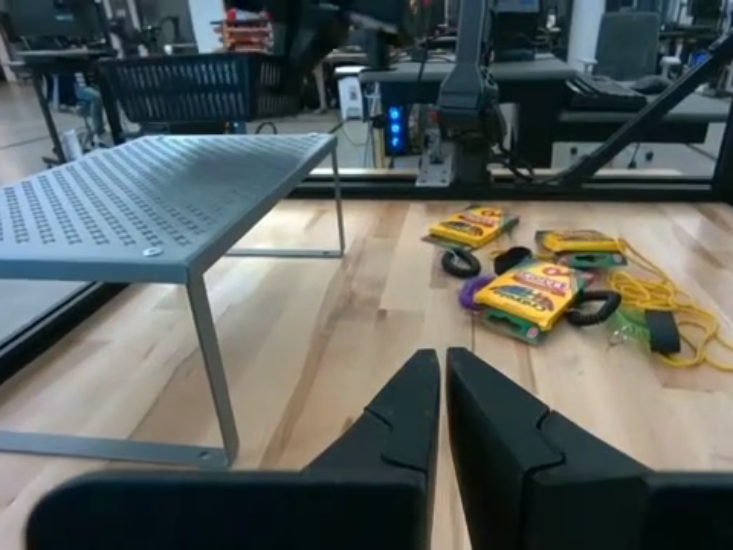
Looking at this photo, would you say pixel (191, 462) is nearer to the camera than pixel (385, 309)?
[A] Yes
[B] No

[A]

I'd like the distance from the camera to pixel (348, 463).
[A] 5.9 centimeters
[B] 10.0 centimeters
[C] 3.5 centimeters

[A]

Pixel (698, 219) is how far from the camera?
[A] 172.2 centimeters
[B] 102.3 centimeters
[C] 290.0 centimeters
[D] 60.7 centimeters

[D]

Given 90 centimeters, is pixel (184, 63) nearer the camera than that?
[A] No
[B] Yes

[B]

